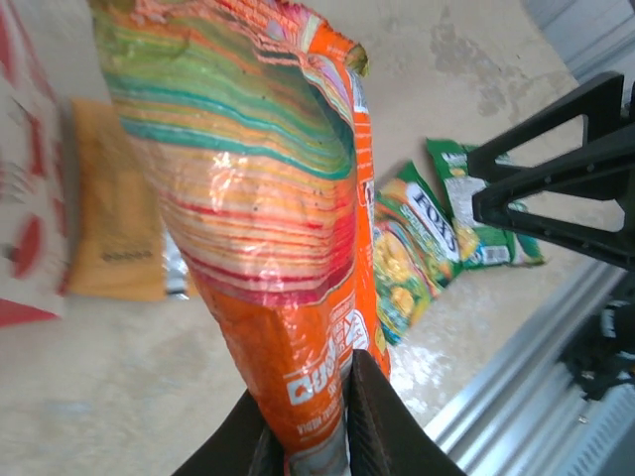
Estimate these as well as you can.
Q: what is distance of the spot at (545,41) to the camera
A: 23.7 inches
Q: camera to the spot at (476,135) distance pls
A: 19.8 inches
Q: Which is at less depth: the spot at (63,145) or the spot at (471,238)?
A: the spot at (63,145)
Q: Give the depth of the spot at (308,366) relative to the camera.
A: 2.6 inches
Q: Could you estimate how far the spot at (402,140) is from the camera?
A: 18.2 inches
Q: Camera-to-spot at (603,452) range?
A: 17.4 inches
